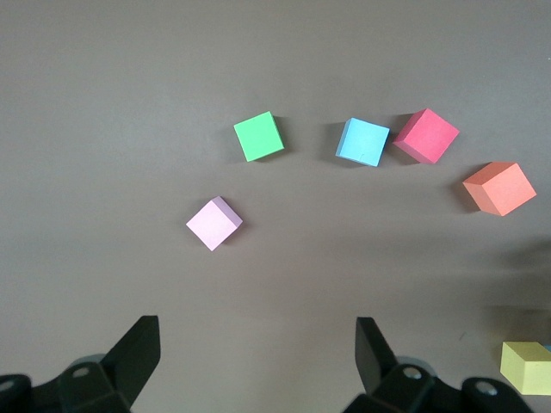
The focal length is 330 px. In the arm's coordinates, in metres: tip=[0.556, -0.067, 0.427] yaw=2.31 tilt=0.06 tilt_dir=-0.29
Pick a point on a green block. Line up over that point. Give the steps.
Green block: at (256, 132)
Where the gripper would land: (285, 216)
Offset right in the image ≈ -0.039 m
Offset up in the image ≈ 0.138 m
Image right, in the arm's axes = (cos(yaw), sin(yaw)) = (cos(2.31), sin(2.31)) = (-0.674, 0.739)
Image up, in the arm's axes = (-sin(yaw), cos(yaw)) = (-0.739, -0.674)
Move = offset right * image right + offset up * image up = -0.039 * (-0.674, 0.739) + 0.138 * (-0.739, -0.674) = (-0.076, -0.122) m
Goal = tip + move = (0.556, -0.067) + (-0.076, -0.122) = (0.480, -0.189) m
Length of the move = sqrt((-0.076)^2 + (-0.122)^2) = 0.144 m
Lined up to begin with (within 0.02 m)? 0.144 >= 0.02, so no
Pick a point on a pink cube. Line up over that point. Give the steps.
Pink cube: at (215, 223)
Where the gripper would land: (285, 216)
Offset right in the image ≈ -0.111 m
Offset up in the image ≈ -0.003 m
Image right, in the arm's axes = (cos(yaw), sin(yaw)) = (cos(2.31), sin(2.31)) = (-0.674, 0.739)
Image up, in the arm's axes = (-sin(yaw), cos(yaw)) = (-0.739, -0.674)
Move = offset right * image right + offset up * image up = -0.111 * (-0.674, 0.739) + (-0.003) * (-0.739, -0.674) = (0.077, -0.080) m
Goal = tip + move = (0.556, -0.067) + (0.077, -0.080) = (0.633, -0.147) m
Length of the move = sqrt(0.077^2 + (-0.080)^2) = 0.111 m
Lined up to begin with (within 0.02 m)? 0.111 >= 0.02, so no
